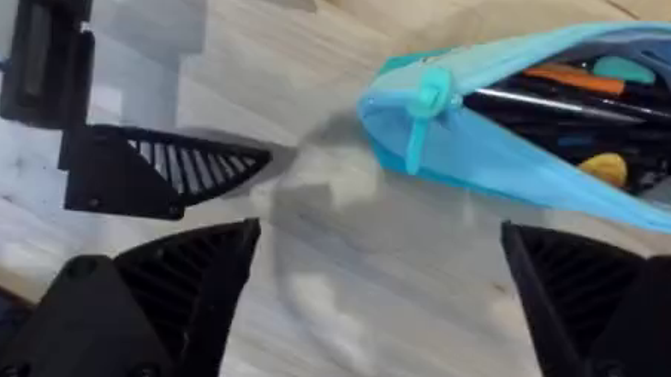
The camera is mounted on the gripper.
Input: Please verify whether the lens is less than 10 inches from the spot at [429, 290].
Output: nope
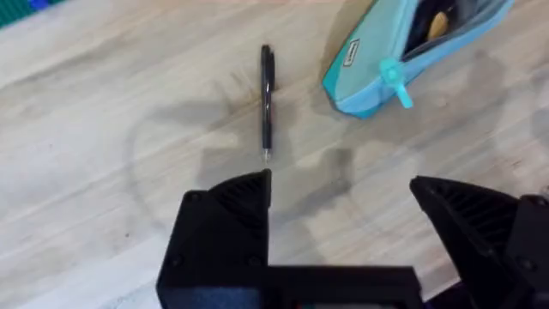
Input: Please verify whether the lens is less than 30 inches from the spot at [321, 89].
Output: yep
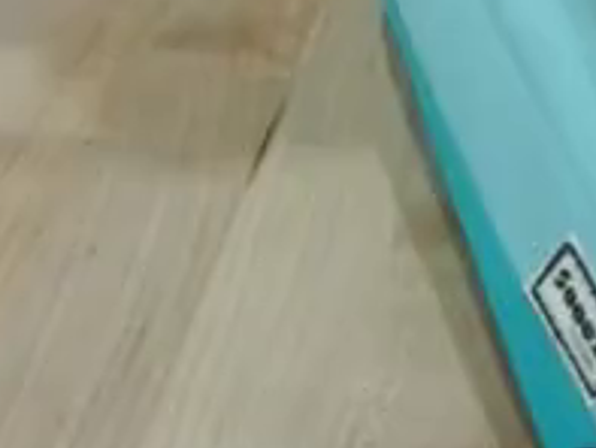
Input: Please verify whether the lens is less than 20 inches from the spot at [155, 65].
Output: yep
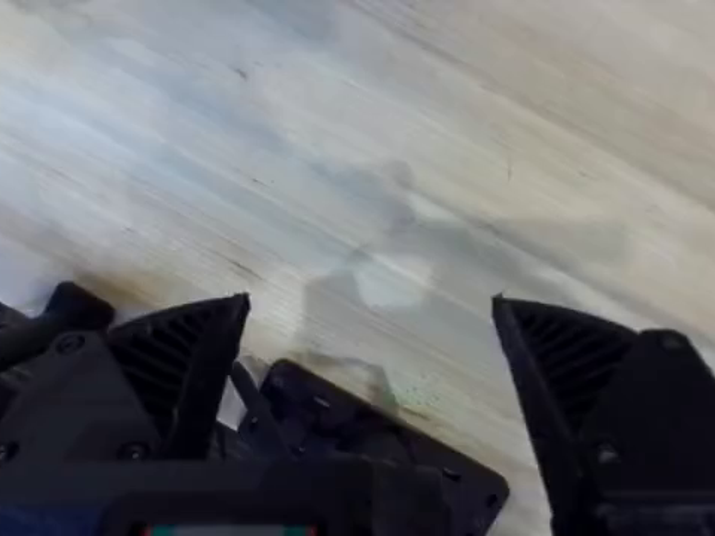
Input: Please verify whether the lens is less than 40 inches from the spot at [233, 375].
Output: yep
